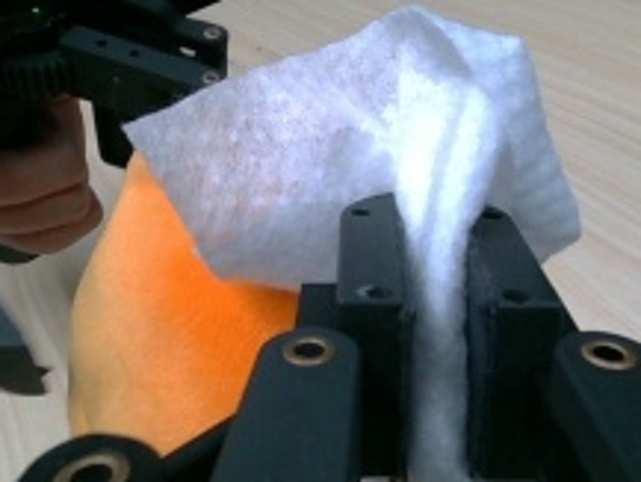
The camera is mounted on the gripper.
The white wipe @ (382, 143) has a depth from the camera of 10.3 cm.
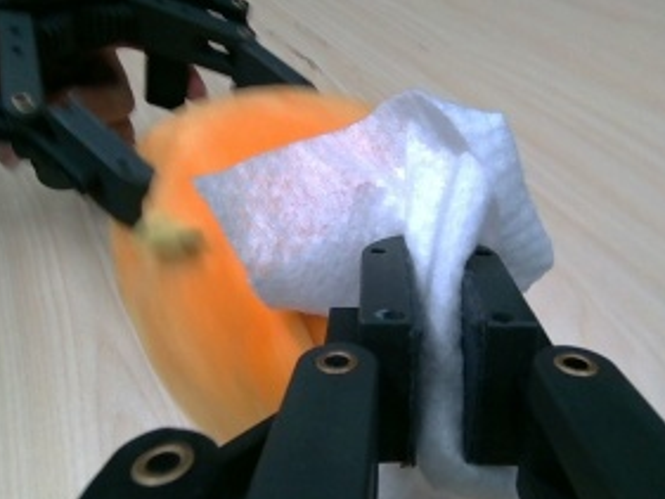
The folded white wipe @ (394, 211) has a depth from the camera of 10.4 cm.
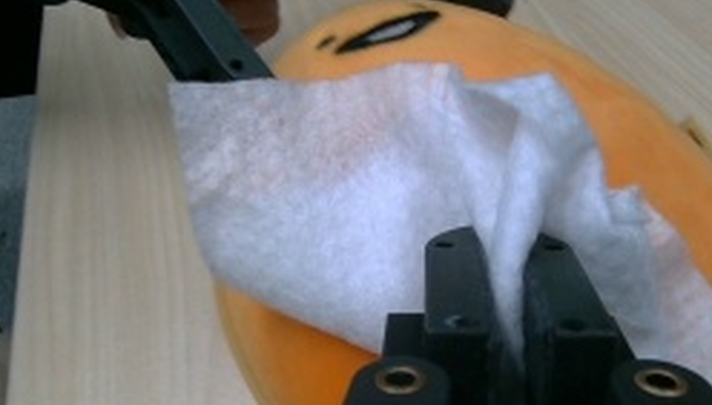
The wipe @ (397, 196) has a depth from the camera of 11.1 cm.
